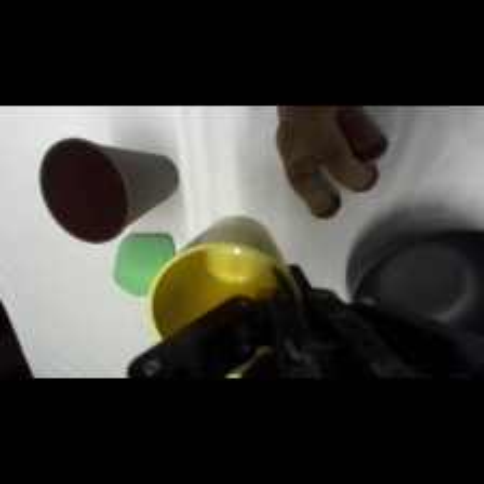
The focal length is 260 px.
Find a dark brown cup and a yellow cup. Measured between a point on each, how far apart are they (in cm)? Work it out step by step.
Dark brown cup: at (93, 193), depth: about 28.3 cm
Yellow cup: at (238, 269), depth: about 20.1 cm
Gap in the image plane: about 17.5 cm
Depth gap = 28.3 - 20.1 = 8.2 cm
Straight-line distance = sqrt(gap in the image plane^2 + depth gap^2) = sqrt(17.5^2 + 8.2^2) = 19.3 cm
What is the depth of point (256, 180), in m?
0.327
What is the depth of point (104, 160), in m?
0.284
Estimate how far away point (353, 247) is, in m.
0.325
